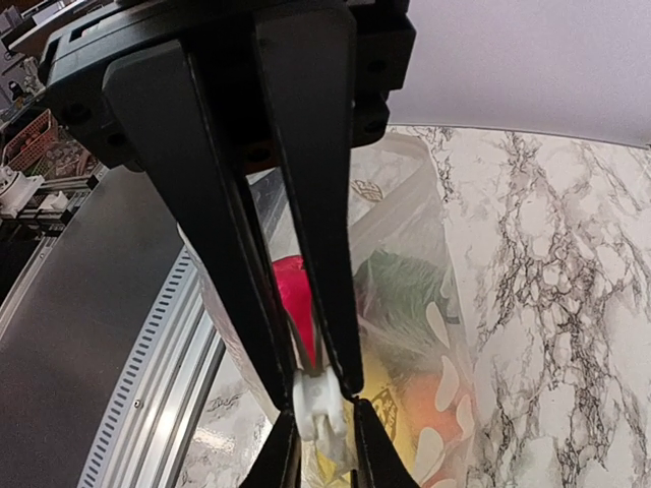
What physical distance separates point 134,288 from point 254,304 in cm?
49.2

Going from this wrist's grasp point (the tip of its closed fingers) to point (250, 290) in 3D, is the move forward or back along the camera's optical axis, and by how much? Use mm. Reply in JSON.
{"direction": "back", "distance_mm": 30}

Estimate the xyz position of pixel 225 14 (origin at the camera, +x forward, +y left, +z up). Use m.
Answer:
(0.058, 0.018, 0.045)

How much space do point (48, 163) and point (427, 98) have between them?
1.459 meters

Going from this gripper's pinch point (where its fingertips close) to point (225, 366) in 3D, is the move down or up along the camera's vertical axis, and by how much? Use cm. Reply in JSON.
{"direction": "down", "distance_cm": 8.9}

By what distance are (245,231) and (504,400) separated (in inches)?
12.97

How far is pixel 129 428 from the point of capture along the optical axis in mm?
336

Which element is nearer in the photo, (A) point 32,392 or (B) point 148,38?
(B) point 148,38

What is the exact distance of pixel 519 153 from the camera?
0.485 metres

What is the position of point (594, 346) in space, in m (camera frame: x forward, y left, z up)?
(0.284, -0.298, -0.112)

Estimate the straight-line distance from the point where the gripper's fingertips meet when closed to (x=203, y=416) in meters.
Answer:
0.306

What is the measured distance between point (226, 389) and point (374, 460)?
1.079 feet

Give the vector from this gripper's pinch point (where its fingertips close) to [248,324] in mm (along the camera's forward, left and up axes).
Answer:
(-30, 14, 36)

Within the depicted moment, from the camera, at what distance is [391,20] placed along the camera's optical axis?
0.081m

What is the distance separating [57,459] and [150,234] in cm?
38.7

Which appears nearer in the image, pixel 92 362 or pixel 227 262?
pixel 227 262

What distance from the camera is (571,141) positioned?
1.570ft

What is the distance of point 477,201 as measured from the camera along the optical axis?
442mm

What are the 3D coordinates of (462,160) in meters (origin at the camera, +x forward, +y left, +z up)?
(0.499, -0.223, 0.125)

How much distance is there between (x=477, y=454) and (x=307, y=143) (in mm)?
325

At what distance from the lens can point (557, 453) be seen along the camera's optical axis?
9.16 inches

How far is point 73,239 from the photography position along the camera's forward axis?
0.597 meters

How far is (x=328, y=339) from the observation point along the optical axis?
65 millimetres

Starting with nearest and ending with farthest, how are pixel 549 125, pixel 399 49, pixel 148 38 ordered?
1. pixel 148 38
2. pixel 399 49
3. pixel 549 125

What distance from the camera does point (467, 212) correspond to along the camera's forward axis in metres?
0.435

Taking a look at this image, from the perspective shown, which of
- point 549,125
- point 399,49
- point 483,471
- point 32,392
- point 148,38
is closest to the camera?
point 148,38

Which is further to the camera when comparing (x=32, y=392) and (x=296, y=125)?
(x=32, y=392)
